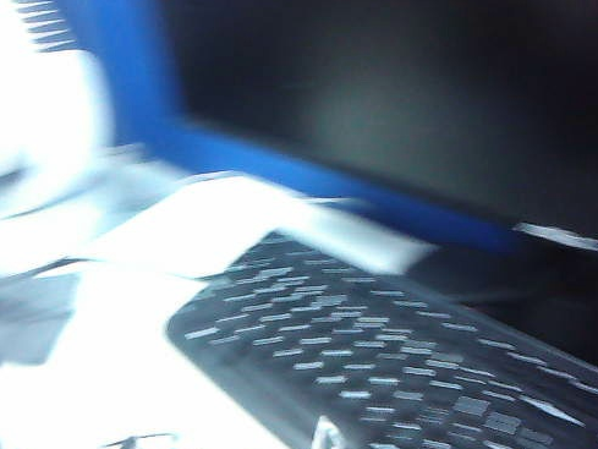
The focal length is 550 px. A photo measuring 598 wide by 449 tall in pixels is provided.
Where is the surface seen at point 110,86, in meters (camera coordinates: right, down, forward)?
(-0.270, -0.198, 0.794)

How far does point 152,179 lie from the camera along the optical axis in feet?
2.407

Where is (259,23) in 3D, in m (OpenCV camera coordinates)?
(-0.026, -0.131, 0.364)

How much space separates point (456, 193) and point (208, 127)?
0.222 meters

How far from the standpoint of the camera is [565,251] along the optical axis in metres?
0.352

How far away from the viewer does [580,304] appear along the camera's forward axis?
1.190 feet

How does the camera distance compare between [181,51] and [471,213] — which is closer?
[471,213]

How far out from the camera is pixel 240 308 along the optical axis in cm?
41.8

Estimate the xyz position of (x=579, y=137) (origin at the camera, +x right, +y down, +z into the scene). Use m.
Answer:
(0.133, -0.041, 0.270)

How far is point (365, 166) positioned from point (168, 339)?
7.88 inches

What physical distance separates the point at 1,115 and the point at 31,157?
6.7 cm

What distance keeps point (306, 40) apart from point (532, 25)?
137mm

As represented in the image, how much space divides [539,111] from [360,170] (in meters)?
0.127

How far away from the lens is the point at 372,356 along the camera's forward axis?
37.2 cm

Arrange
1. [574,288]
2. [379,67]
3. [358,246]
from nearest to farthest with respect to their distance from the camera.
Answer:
[379,67], [574,288], [358,246]

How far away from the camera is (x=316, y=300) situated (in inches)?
16.33

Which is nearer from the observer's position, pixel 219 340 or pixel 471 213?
pixel 471 213

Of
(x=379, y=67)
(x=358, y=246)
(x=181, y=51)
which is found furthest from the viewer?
(x=358, y=246)

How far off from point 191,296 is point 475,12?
287 millimetres

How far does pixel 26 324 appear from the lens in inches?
17.29

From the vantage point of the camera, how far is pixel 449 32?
28.3 centimetres

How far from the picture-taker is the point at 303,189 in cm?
60.0

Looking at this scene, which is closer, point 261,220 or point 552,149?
point 552,149
